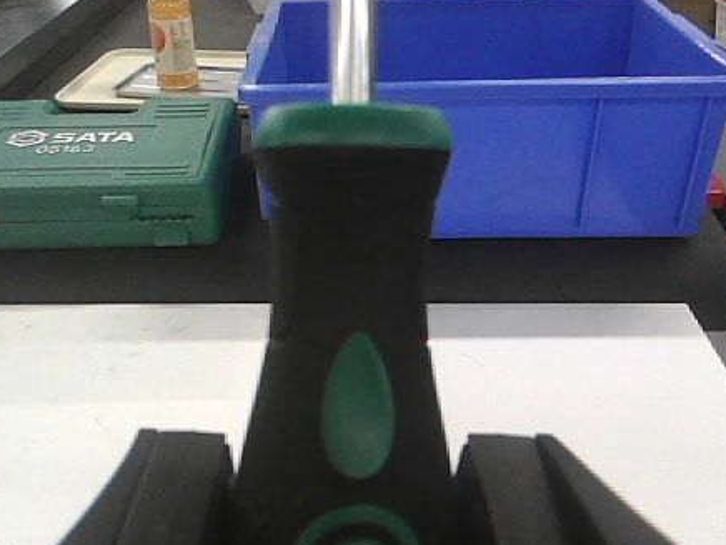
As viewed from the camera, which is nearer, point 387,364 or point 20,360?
point 387,364

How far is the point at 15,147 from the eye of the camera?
0.899 m

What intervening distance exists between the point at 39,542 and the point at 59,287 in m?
0.329

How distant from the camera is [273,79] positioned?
0.916m

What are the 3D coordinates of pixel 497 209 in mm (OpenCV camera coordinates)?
(136, -64, 836)

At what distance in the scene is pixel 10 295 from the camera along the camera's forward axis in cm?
83.9

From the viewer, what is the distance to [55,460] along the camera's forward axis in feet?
2.116

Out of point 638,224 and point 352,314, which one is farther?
point 638,224

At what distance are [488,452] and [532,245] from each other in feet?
2.527

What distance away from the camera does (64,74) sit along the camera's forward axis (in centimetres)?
134.9

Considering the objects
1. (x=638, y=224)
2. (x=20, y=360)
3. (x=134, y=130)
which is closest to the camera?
(x=20, y=360)

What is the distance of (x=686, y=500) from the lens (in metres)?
0.603

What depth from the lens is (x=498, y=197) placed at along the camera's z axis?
2.719 feet

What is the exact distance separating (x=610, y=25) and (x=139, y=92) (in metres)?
0.683

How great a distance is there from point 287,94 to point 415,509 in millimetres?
691

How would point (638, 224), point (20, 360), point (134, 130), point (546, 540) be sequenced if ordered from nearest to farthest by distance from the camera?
point (546, 540) → point (20, 360) → point (638, 224) → point (134, 130)

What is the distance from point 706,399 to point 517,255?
0.233 metres

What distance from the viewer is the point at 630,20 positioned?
105.3 cm

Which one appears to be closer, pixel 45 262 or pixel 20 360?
pixel 20 360

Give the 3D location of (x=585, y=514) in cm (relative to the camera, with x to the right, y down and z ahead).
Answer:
(2.4, 2.7, 9.2)

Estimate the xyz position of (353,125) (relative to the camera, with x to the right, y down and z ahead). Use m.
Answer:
(-0.001, -0.017, 0.095)

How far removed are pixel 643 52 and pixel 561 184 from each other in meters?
0.299

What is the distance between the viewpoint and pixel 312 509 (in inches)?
3.65
